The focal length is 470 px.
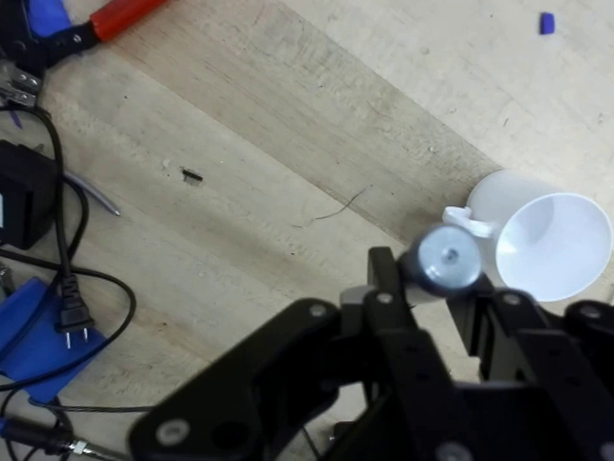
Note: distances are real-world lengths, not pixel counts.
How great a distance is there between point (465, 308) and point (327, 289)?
0.25 metres

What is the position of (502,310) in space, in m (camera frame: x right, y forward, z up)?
(0.051, 0.119, -0.021)

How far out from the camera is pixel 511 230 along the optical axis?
13.42 inches

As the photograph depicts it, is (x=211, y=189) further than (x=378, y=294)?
Yes

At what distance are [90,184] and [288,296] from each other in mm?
174

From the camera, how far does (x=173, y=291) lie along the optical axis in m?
0.39

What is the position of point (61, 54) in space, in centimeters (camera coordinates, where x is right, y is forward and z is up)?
(-16.3, 32.4, 11.7)

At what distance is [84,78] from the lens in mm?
337

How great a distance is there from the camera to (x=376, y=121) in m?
0.34

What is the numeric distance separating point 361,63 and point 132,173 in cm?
18.7

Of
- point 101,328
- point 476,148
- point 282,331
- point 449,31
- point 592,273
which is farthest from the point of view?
point 101,328

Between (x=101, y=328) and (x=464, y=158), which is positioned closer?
(x=464, y=158)

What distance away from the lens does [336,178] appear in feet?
1.16

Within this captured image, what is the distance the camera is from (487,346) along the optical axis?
128mm

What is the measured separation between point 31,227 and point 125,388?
0.17 m

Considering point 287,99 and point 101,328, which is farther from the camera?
point 101,328

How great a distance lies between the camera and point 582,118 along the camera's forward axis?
332 millimetres

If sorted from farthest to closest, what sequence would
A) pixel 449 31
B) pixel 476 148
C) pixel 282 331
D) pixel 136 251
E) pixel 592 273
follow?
pixel 136 251 → pixel 476 148 → pixel 449 31 → pixel 592 273 → pixel 282 331

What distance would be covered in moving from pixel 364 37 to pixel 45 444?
1.440ft

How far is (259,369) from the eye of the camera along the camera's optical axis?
9.8cm

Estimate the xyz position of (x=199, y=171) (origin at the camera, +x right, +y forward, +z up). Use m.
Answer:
(-0.080, 0.357, 0.044)

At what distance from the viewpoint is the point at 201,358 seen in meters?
0.41

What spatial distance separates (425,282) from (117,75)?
28.4 centimetres
